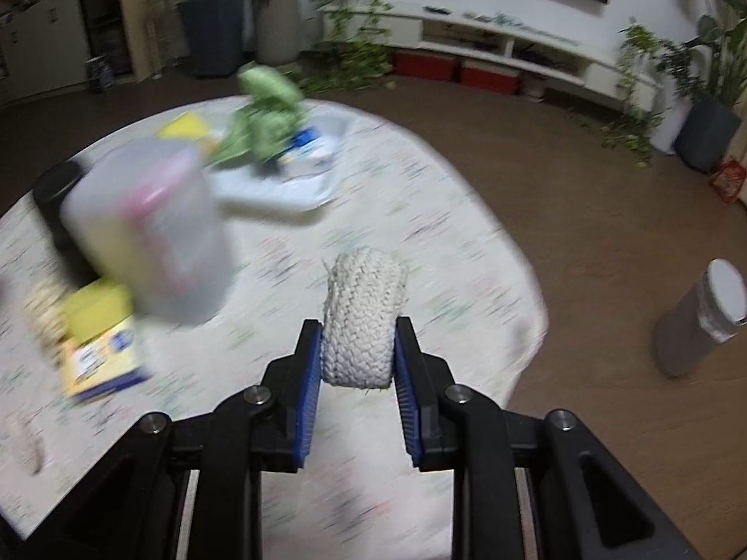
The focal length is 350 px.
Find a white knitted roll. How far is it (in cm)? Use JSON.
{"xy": [364, 302], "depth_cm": 10.1}
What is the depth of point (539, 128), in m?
1.503
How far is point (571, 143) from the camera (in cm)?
143.3
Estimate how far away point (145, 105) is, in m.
1.660
